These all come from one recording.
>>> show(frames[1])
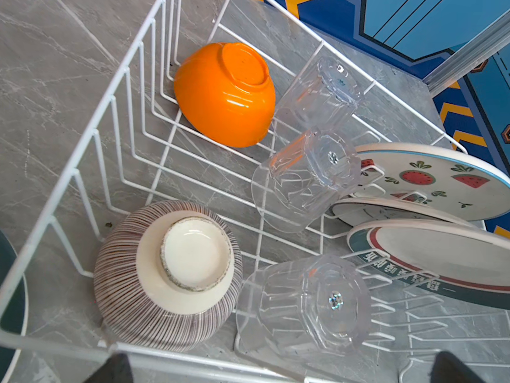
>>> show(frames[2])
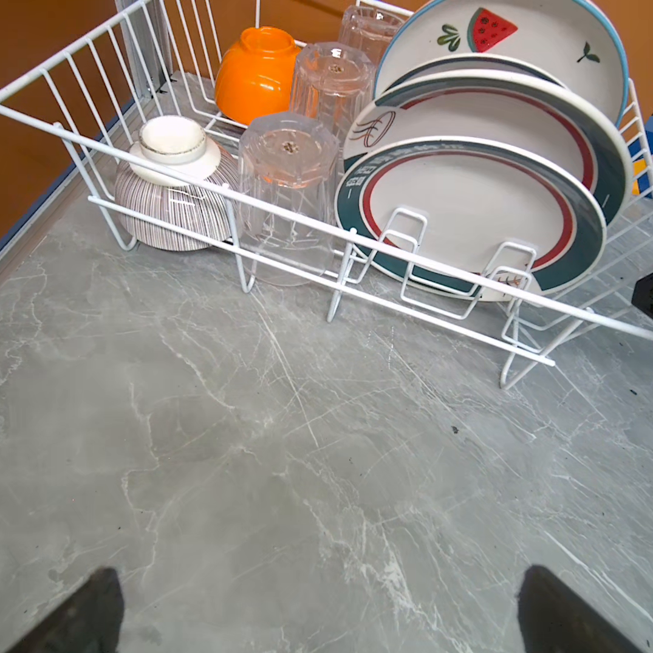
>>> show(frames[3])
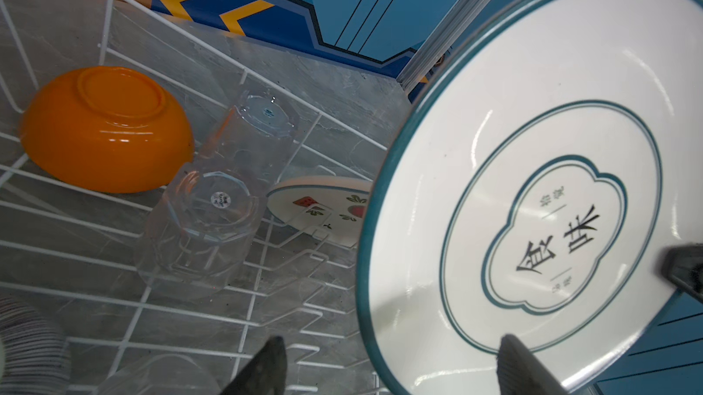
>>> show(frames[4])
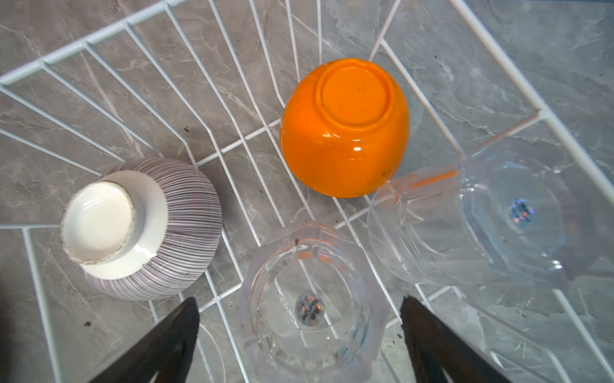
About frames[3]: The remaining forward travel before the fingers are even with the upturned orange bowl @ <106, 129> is 6 inches.
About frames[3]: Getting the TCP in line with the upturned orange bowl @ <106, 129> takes 9 inches to the left and 1 inch up.
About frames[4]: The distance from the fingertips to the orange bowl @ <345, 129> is 4 inches.
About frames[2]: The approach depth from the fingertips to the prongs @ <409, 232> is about 10 inches.
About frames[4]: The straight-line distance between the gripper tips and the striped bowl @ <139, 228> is 5 inches.
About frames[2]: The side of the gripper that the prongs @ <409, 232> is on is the right.
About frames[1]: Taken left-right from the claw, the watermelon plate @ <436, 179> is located 6 inches to the right.
